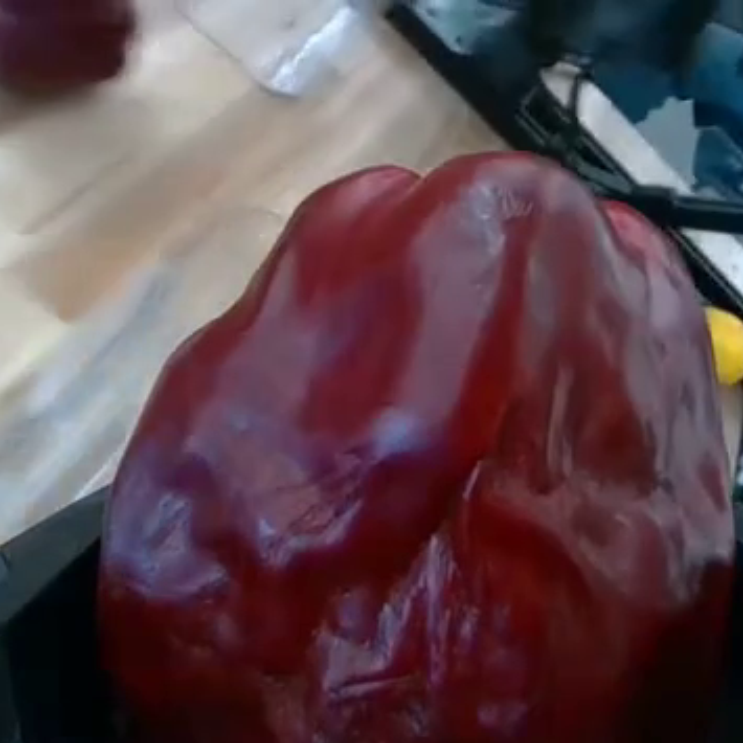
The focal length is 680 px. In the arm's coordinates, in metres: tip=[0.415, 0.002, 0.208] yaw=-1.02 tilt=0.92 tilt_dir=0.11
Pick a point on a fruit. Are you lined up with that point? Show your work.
Fruit: at (434, 461)
Spot straight below the gripper: (393, 500)
Offset right in the image ~ -0.022 m, ignoring height (the point only appears right of the landing spot because of the viewpoint)
Offset up in the image ~ -0.009 m, ignoring height (the point only appears above the landing spot because of the viewpoint)
Image right, in the arm's axes = (cos(yaw), sin(yaw)) = (cos(-1.02), sin(-1.02)) = (0.523, -0.852)
Image up, in the arm's axes = (-sin(yaw), cos(yaw)) = (0.852, 0.523)
Move = offset right * image right + offset up * image up = -0.022 * (0.523, -0.852) + (-0.009) * (0.852, 0.523) = (-0.019, 0.014) m
Target = tip + move = (0.415, 0.002) + (-0.019, 0.014) = (0.396, 0.016) m
Length of the move = sqrt((-0.019)**2 + 0.014**2) = 0.024 m
Lined up (within 0.02 m)? 0.024 >= 0.02, so no
